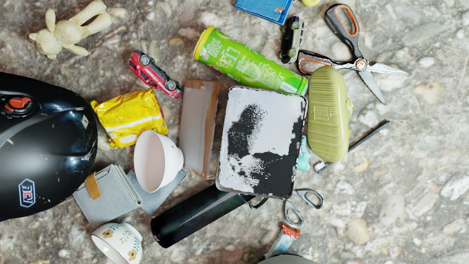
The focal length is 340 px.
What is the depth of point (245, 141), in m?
0.533
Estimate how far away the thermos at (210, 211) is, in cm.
68.2
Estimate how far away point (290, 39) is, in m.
0.632
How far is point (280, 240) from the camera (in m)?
0.702
